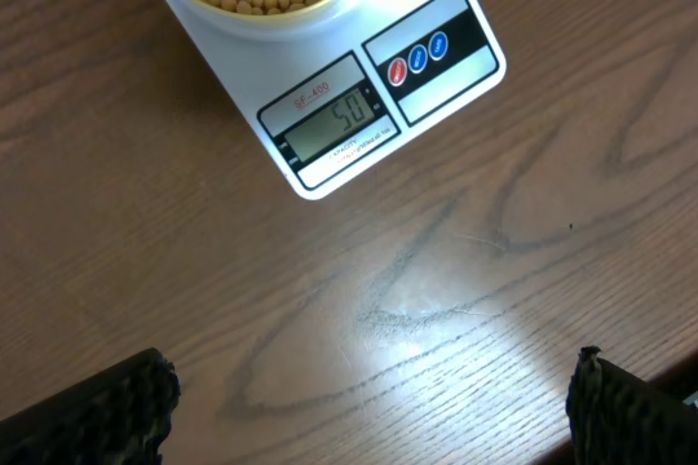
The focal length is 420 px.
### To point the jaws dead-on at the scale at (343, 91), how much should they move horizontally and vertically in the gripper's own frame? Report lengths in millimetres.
19mm to the left and 39mm up.

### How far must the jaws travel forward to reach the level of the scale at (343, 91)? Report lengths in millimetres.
~185mm.

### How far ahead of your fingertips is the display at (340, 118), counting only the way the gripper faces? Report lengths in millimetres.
~181mm.

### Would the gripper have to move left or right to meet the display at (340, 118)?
Left.

